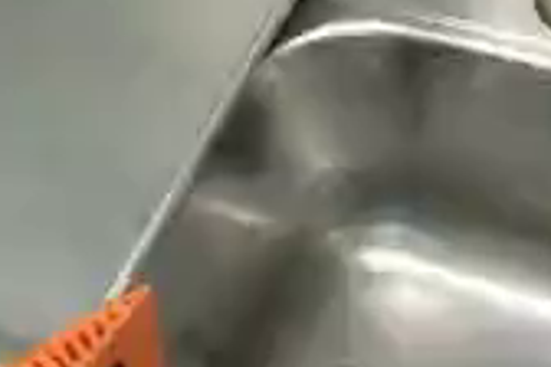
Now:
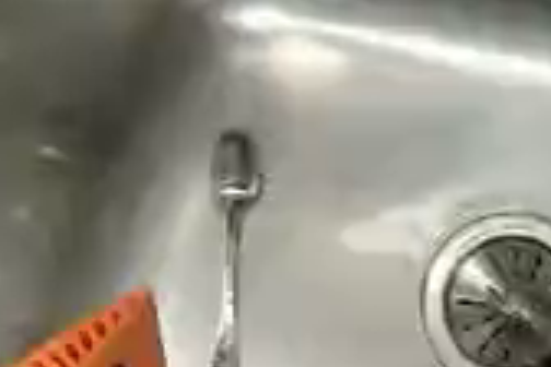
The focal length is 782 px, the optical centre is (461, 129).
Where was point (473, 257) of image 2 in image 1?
out of view
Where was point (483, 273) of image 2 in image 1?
out of view
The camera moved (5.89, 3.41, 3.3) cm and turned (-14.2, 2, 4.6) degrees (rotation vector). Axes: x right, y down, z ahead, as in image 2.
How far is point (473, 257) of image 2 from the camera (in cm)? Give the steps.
Match in image 1: out of view, so can't triangulate
Estimated depth ≈ 48.4 cm
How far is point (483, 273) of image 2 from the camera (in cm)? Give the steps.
Match in image 1: out of view, so can't triangulate
Estimated depth ≈ 48.1 cm
